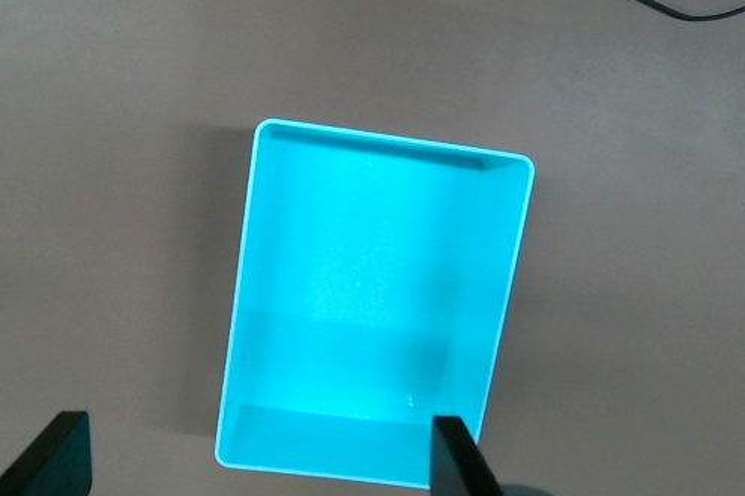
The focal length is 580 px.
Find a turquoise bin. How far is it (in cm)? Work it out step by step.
Location: (382, 238)
Edge pixels: (236, 290), (501, 327)
Apparent span = sqrt((501 - 236)^2 + (327 - 290)^2) = 268 px
Physical span ≈ 26.4 cm
Depth = focal length * physical span / apparent span = 580 * 26.4 / 268 = 57.1 cm
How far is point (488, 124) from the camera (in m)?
0.591
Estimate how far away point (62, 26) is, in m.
0.560
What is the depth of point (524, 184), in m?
0.497
